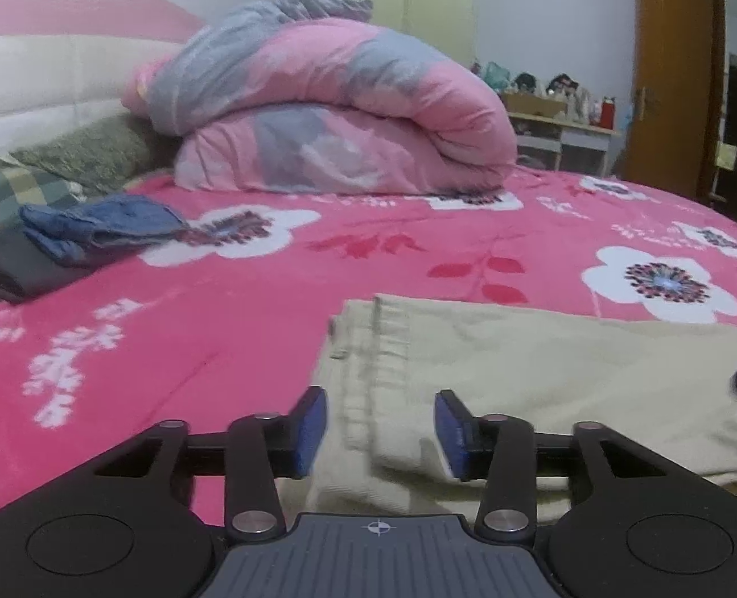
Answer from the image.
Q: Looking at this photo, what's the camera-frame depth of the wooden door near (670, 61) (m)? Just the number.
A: 1.73
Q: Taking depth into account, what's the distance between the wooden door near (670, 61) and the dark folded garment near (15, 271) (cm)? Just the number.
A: 289
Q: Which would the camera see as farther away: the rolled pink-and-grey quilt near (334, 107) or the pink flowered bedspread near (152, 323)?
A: rolled pink-and-grey quilt
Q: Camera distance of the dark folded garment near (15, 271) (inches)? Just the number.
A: 13
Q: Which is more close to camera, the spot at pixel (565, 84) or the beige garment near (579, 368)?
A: beige garment near (579, 368)
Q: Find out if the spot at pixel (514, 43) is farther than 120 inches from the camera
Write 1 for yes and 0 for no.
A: 0
